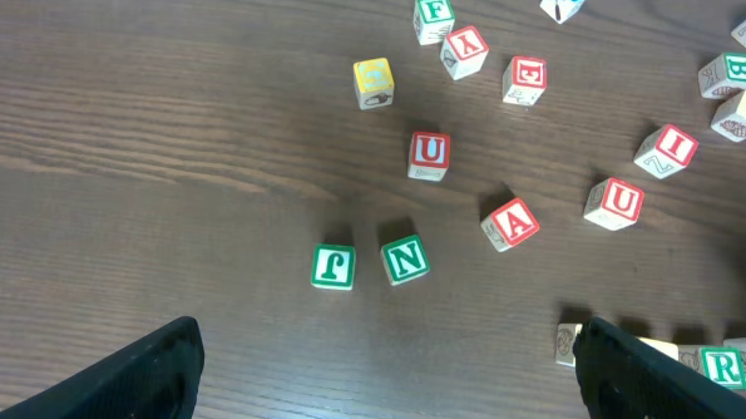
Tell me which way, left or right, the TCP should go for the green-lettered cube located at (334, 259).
left
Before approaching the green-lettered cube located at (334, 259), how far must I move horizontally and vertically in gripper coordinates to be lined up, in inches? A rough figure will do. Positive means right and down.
(-1, 4)
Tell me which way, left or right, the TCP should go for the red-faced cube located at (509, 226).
right
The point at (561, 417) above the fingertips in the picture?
no
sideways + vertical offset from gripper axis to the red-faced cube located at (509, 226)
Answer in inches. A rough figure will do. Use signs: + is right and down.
(4, 3)
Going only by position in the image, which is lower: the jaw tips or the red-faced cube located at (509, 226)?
the jaw tips
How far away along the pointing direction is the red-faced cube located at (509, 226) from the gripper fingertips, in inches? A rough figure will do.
8
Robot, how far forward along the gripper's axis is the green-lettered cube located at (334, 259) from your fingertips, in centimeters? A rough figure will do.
18
